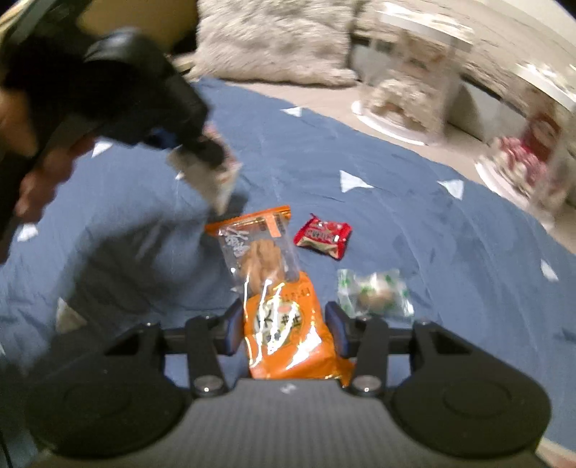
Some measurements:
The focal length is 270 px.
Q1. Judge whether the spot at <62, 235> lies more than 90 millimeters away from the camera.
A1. Yep.

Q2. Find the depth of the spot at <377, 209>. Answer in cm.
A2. Approximately 26.5 centimeters.

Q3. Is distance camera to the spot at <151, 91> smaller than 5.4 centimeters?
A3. Nope.

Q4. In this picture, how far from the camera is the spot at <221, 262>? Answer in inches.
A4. It's roughly 9.0 inches from the lens.

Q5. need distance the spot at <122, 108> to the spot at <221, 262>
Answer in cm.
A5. That's roughly 15.2 centimeters.

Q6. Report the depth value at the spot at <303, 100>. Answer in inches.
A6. 18.2 inches.

